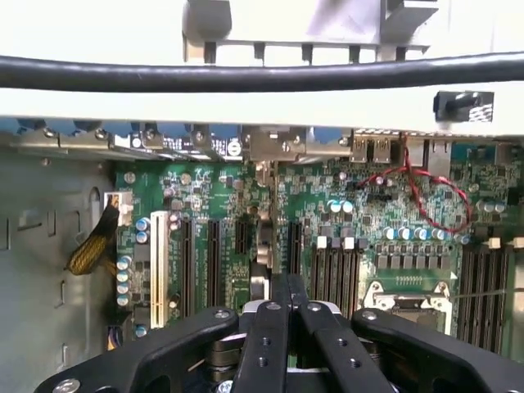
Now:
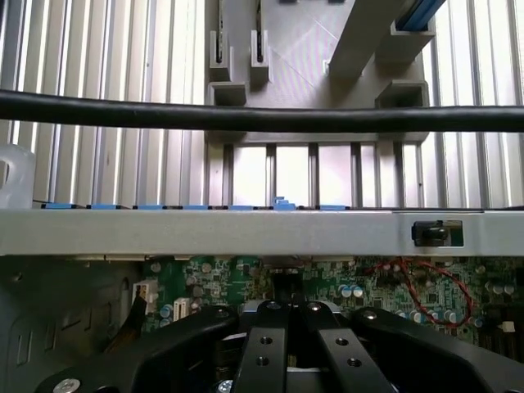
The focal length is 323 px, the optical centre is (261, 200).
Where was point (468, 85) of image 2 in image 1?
out of view
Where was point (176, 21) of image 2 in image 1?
out of view
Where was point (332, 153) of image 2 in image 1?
[328, 57]
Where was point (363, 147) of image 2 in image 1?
[362, 52]
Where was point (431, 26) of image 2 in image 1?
out of view
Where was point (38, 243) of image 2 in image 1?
out of view
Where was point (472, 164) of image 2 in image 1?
hidden
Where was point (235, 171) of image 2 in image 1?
hidden
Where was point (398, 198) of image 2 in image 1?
hidden
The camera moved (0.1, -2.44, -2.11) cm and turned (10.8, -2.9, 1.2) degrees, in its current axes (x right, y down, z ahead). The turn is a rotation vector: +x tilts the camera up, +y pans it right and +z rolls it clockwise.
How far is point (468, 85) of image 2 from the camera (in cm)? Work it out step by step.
In image 1: out of view, so can't triangulate
Estimated depth ≈ 31.0 cm
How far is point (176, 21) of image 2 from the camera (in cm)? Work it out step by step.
In image 1: out of view, so can't triangulate
Estimated depth ≈ 31.1 cm
